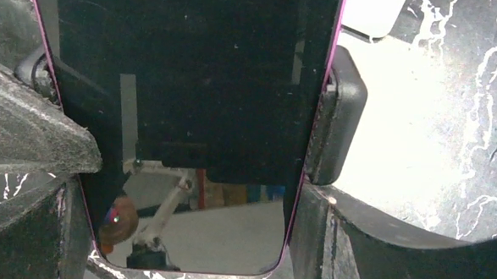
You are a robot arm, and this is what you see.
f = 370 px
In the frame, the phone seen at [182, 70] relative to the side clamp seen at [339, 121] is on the left.
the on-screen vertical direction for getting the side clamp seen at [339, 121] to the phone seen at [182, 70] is up
